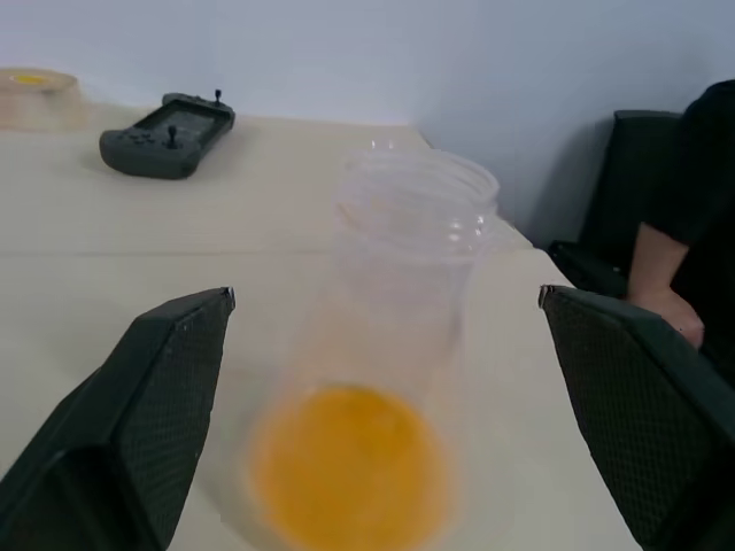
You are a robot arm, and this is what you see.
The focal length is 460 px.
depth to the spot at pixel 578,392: 8.4 centimetres
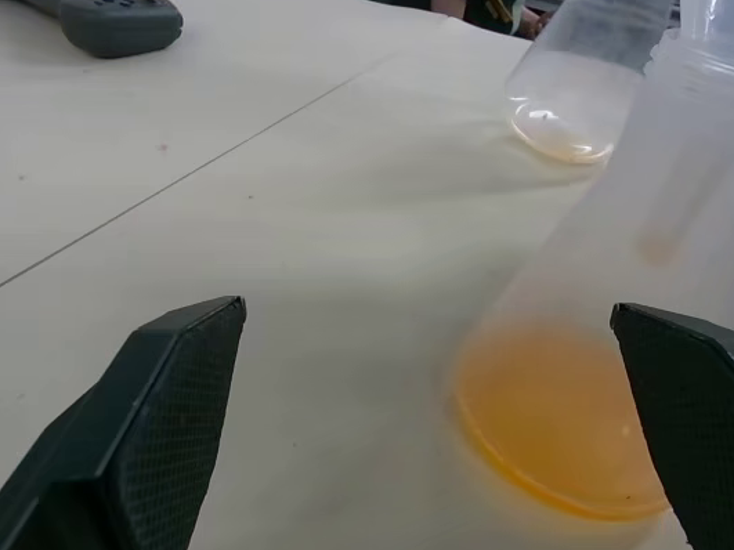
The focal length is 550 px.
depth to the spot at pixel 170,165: 31.5 centimetres
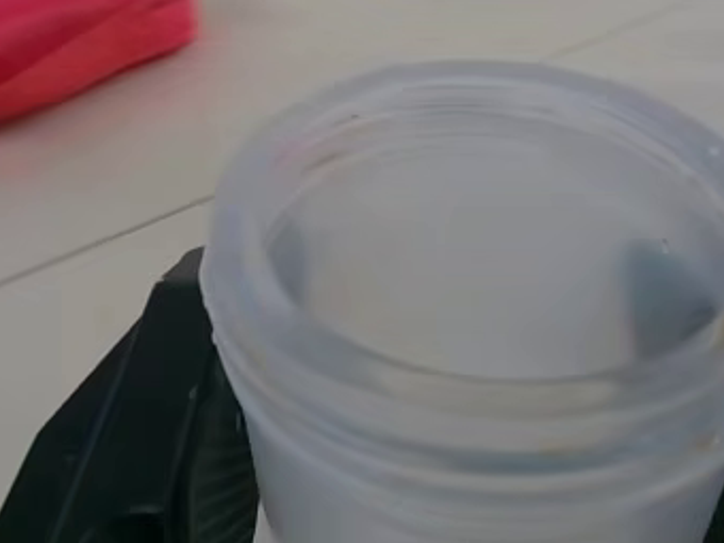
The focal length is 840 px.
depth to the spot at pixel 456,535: 6.2 centimetres
